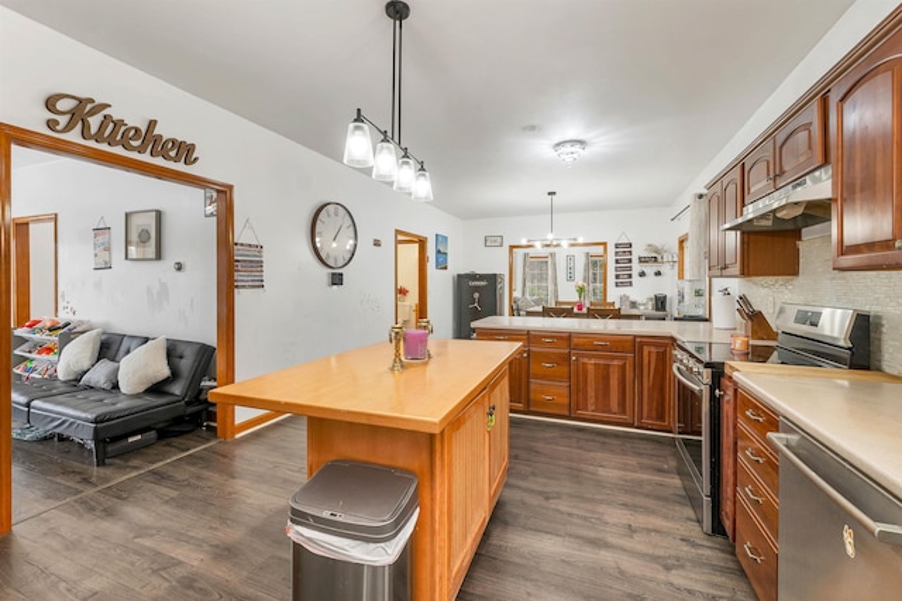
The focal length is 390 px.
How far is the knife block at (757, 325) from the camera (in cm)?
270.5
